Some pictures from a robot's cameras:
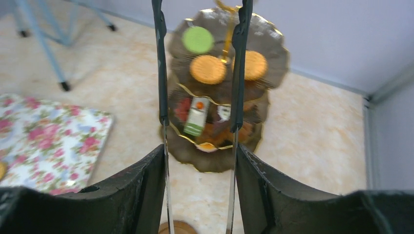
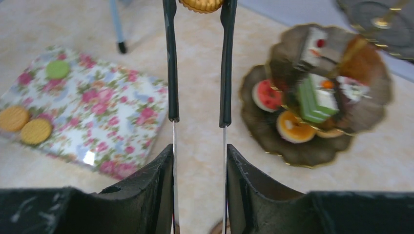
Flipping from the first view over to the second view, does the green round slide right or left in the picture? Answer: left
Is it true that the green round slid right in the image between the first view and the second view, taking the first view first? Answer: no
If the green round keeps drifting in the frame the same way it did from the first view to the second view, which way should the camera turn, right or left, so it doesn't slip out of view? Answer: left
